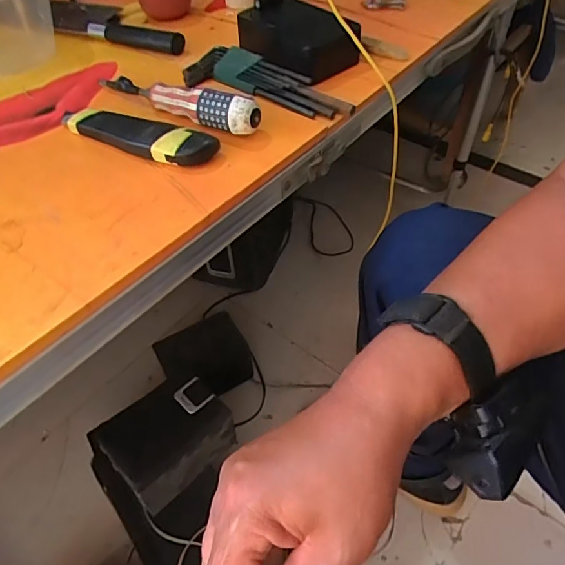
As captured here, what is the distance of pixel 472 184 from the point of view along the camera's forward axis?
1.117 metres

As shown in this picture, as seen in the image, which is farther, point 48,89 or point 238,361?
point 238,361

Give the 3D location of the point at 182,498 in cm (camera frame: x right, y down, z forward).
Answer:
(-12.7, 27.4, 59.6)

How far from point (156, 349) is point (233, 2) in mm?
525

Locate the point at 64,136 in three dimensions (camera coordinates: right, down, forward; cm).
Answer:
(-19.4, -13.0, 41.7)

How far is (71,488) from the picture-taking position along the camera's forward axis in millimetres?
723

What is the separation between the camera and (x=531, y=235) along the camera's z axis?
0.887 ft

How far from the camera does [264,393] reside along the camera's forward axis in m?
0.831

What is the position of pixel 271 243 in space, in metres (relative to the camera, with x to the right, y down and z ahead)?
(-0.027, -0.094, 1.135)

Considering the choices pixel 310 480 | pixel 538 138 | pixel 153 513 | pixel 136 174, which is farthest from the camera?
pixel 538 138

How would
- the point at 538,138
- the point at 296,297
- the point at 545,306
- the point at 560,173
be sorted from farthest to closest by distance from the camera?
1. the point at 538,138
2. the point at 296,297
3. the point at 560,173
4. the point at 545,306

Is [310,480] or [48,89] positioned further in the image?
[48,89]

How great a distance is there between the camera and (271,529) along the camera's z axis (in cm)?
21.2

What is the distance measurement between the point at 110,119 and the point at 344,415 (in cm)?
32.5

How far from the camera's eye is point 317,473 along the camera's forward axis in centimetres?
21.7

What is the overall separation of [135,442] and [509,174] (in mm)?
1071

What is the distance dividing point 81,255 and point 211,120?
160 millimetres

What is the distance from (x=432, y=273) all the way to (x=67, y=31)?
487 mm

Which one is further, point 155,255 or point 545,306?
point 155,255

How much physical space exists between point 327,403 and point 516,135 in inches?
52.75

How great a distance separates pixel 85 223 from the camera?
0.344 metres

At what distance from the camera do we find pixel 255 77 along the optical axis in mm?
454

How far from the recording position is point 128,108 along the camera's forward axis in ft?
1.487
